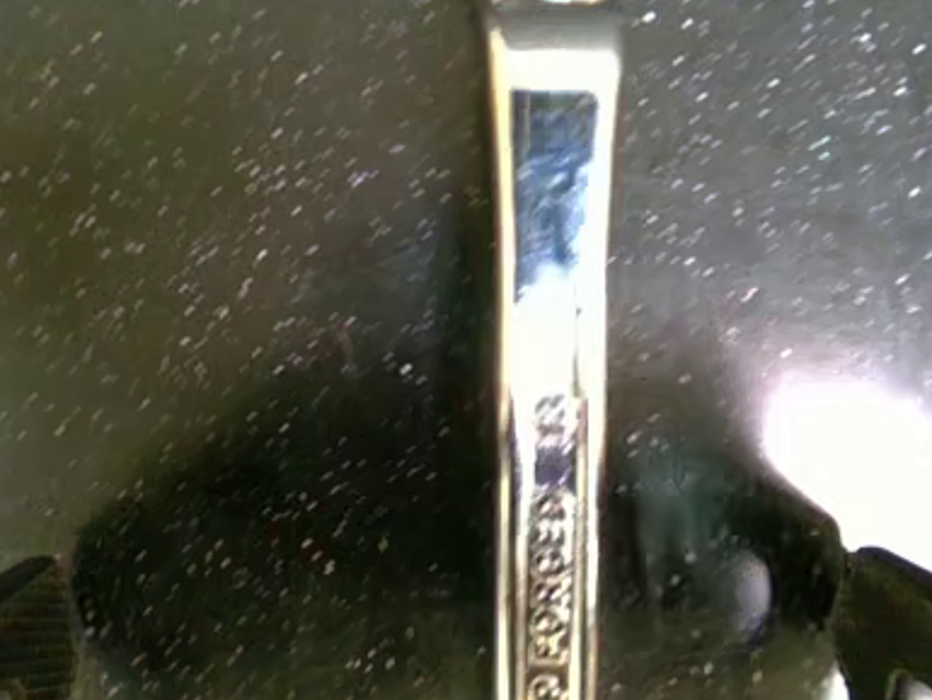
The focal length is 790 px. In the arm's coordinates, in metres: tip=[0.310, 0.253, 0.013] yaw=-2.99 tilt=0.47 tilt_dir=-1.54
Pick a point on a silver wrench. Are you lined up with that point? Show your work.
Silver wrench: pixel (550, 364)
Where the gripper would land: (438, 594)
Error right in the image ≈ 0.013 m
Error up in the image ≈ 0.030 m
Image right, in the arm's axes = (cos(yaw), sin(yaw)) = (cos(-2.99), sin(-2.99)) = (-0.989, -0.151)
Image up, in the arm's axes = (-sin(yaw), cos(yaw)) = (0.151, -0.989)
Move = error right * image right + error up * image up = 0.013 * (-0.989, -0.151) + 0.030 * (0.151, -0.989) = (-0.008, -0.032) m
Goal = tip + move = (0.310, 0.253) + (-0.008, -0.032) = (0.302, 0.221) m
Distance to move = sqrt((-0.008)^2 + (-0.032)^2) = 0.033 m
Lined up (within 0.02 m)? 0.033 >= 0.02, so no
